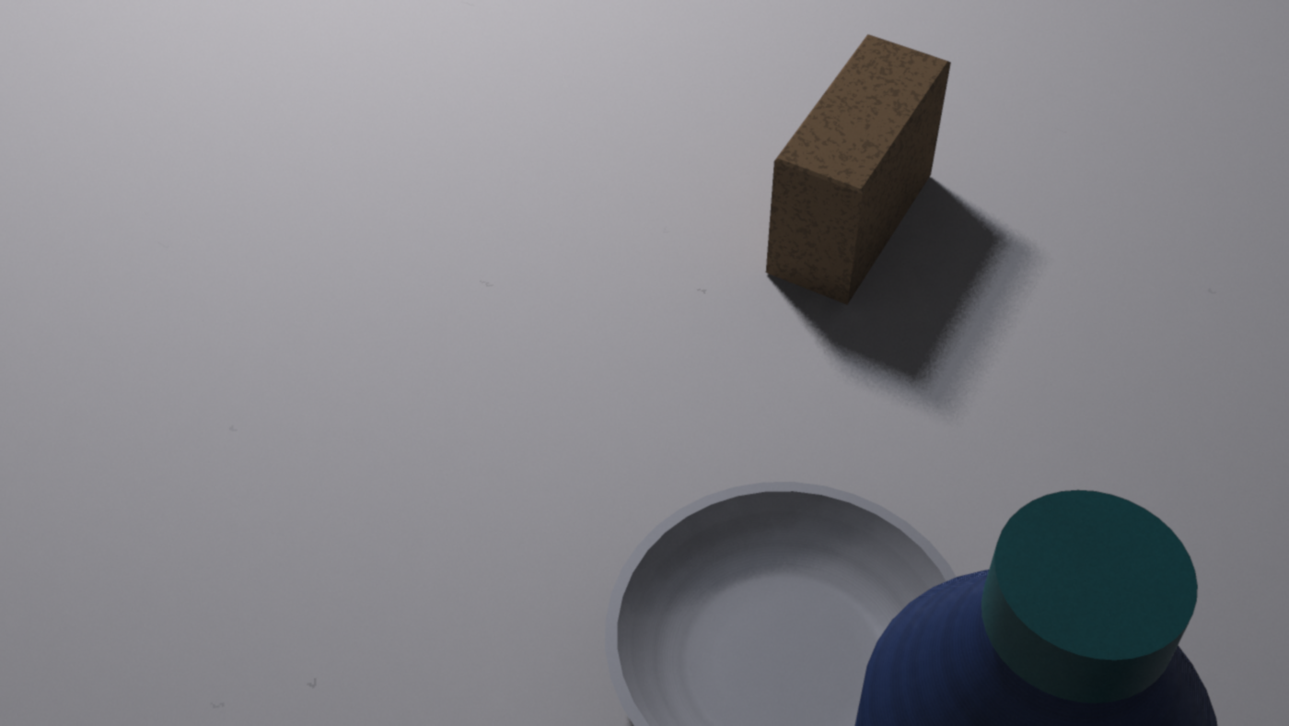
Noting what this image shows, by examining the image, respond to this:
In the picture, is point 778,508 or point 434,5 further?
point 434,5

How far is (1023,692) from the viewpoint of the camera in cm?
25.0

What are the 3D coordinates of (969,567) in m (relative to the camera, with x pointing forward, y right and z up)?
(0.423, 0.085, -0.054)

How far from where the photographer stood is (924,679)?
0.873 ft

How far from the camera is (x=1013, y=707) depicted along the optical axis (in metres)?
0.251

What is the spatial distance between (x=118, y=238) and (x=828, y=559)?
0.803 ft

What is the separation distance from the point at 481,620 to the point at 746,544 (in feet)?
0.233

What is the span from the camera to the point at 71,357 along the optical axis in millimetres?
472

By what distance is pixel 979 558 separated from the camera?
1.395 feet

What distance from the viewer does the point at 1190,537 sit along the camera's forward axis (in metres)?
0.429

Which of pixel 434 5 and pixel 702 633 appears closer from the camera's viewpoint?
pixel 702 633

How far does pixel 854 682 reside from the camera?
0.398m

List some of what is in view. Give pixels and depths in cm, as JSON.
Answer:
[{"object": "bowl", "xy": [761, 606], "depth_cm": 41.2}]

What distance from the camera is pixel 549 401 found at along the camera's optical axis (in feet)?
1.510

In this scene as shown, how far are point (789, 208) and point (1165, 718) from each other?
0.237 m

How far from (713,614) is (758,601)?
12 mm

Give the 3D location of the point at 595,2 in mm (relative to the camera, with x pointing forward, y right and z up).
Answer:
(576, -18, 129)

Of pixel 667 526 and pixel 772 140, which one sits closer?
pixel 667 526
